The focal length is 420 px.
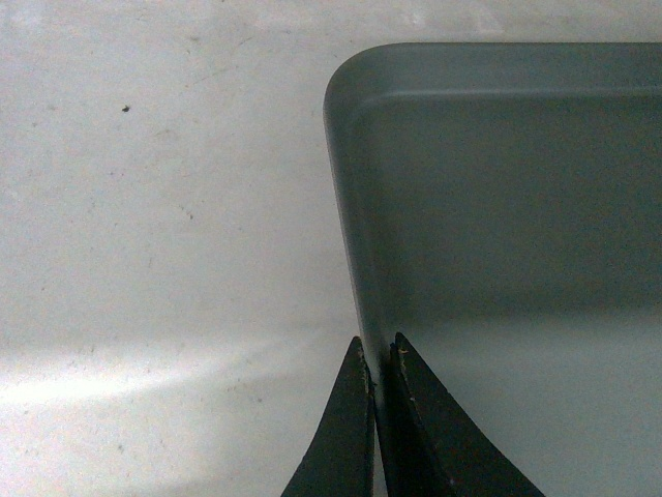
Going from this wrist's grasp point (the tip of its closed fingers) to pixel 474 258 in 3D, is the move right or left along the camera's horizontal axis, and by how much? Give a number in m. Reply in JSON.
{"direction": "right", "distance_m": 0.031}

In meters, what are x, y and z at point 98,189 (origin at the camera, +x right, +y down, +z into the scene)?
(-0.076, -0.021, 0.132)

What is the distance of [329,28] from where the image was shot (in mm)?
186

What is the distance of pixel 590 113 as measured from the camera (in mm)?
170

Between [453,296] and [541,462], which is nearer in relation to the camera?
[541,462]

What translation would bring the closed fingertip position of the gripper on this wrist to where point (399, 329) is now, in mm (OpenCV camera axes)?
(7, -4, 8)

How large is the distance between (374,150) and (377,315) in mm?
62

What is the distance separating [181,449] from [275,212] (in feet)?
0.234

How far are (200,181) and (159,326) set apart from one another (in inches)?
1.98

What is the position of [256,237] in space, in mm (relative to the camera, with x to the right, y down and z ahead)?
(-25, -6, 128)

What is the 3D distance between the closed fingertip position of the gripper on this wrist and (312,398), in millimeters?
19

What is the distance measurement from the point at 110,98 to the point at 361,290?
11.9 cm

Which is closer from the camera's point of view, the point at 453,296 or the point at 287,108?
the point at 453,296

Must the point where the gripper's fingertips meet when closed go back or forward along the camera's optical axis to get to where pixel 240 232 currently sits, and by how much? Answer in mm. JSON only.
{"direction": "forward", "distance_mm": 29}

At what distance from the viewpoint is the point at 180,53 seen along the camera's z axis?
17.0cm

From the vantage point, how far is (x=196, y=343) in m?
0.111

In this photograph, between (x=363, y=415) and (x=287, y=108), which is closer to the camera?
(x=363, y=415)

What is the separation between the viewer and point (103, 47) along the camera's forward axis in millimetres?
167

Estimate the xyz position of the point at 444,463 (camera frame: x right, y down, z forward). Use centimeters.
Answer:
(1.6, 3.1, 6.3)

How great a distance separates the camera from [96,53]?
165 millimetres

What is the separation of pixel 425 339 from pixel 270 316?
4.2cm

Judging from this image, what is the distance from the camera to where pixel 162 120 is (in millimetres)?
150

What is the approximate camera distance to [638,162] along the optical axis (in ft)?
0.522

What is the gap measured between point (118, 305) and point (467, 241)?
0.335 ft

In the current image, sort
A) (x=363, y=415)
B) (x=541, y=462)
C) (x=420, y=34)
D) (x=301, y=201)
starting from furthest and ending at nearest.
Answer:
(x=420, y=34) > (x=301, y=201) > (x=541, y=462) > (x=363, y=415)

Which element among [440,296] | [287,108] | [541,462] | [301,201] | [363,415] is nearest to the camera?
[363,415]

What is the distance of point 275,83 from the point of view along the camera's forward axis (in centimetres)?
16.6
